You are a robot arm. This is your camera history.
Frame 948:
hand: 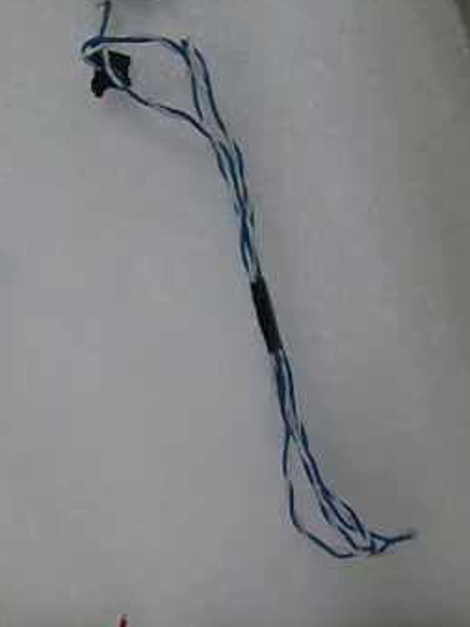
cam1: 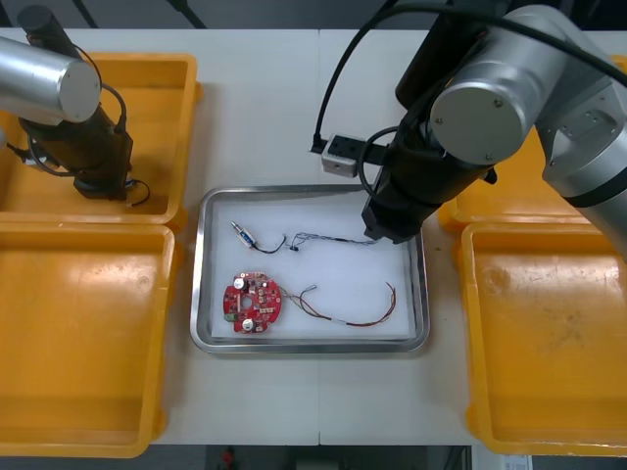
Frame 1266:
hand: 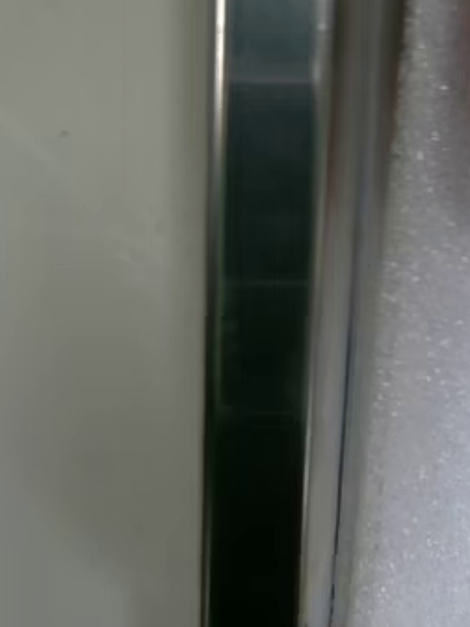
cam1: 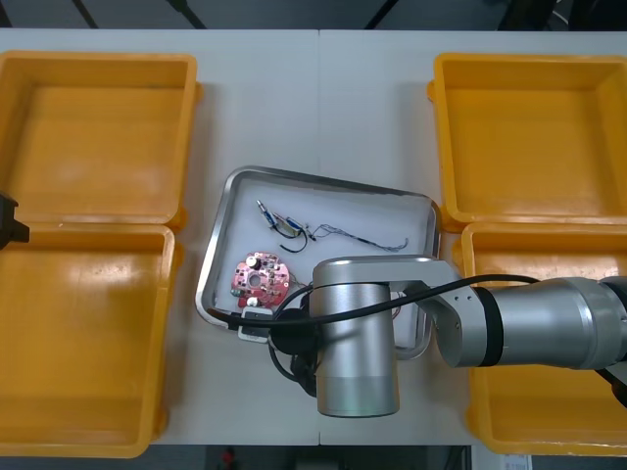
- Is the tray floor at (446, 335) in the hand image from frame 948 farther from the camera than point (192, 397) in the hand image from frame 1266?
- Yes.
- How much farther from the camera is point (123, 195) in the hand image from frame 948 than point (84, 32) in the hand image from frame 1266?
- 89 mm.
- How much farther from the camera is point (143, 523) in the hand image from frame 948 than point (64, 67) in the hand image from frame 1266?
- 102 mm.
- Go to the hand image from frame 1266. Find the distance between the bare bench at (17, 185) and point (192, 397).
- 44 mm.
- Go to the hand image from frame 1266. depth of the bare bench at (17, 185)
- 116 mm.
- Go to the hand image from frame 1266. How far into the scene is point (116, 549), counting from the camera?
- 126 mm.
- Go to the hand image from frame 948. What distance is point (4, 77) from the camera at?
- 203 mm.
